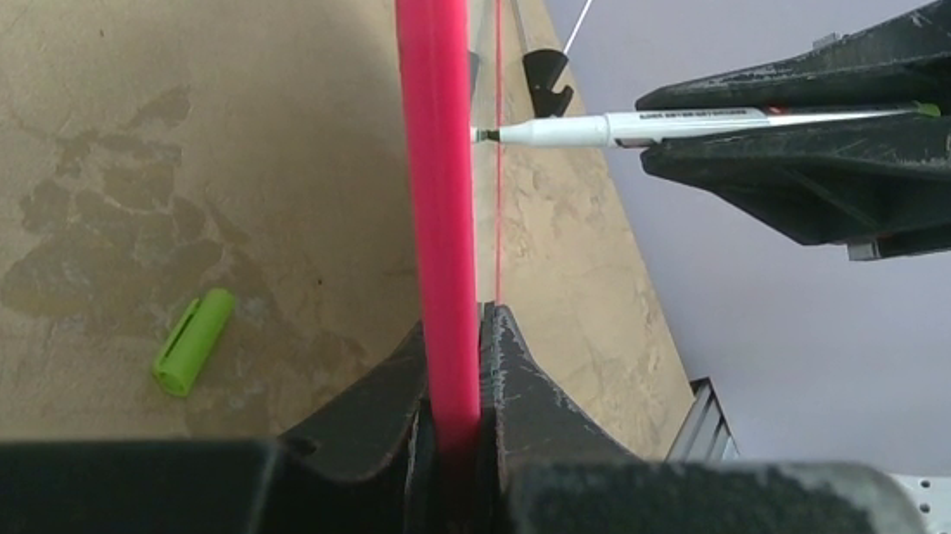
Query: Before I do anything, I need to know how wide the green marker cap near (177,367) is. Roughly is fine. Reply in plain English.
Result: Probably around 15 mm.
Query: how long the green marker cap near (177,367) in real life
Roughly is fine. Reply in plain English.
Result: 42 mm or so.
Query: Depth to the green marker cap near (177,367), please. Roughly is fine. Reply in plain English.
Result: Roughly 230 mm from the viewpoint.
